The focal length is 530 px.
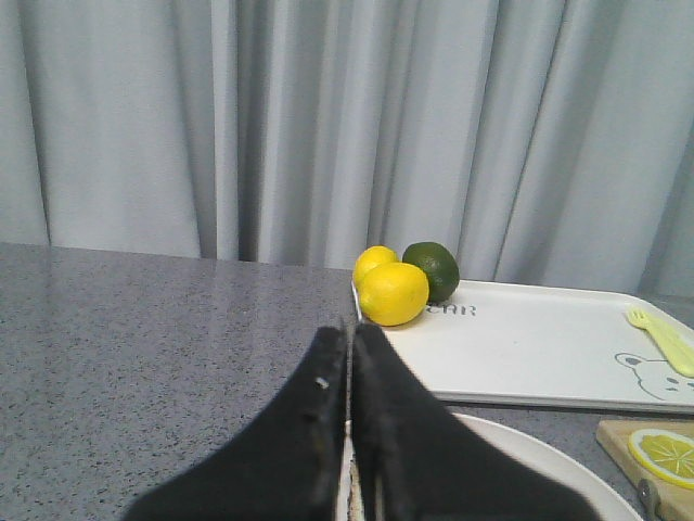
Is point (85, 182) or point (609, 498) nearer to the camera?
point (609, 498)

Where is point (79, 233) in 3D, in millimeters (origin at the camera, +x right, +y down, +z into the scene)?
(-363, -3, 725)

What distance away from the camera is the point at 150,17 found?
640 mm

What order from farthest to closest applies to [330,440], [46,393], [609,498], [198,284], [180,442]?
[198,284] > [46,393] > [180,442] > [609,498] > [330,440]

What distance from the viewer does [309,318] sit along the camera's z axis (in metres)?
0.57

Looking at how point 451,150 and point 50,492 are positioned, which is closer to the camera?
point 50,492

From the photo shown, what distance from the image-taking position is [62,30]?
26.00 inches

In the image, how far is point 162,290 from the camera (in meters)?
0.61

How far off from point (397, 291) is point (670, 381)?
26.4 cm

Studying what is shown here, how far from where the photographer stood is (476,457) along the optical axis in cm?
6.7

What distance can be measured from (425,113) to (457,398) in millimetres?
396

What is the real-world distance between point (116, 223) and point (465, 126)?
0.48 metres

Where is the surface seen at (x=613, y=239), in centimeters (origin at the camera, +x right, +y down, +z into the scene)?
(38.0, 0.4, 76.8)

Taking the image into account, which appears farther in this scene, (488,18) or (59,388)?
(488,18)

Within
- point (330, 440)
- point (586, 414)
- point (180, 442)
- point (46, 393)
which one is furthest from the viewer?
point (586, 414)

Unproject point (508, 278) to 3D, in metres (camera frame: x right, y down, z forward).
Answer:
(0.229, 0.060, 0.763)

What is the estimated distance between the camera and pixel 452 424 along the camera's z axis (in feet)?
0.25

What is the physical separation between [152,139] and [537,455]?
566mm

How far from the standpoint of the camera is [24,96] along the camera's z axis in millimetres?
667

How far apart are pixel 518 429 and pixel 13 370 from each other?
1.296 ft

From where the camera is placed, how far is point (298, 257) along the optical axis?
782 mm

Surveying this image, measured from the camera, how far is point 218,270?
2.232 feet

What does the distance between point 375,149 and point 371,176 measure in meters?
0.04
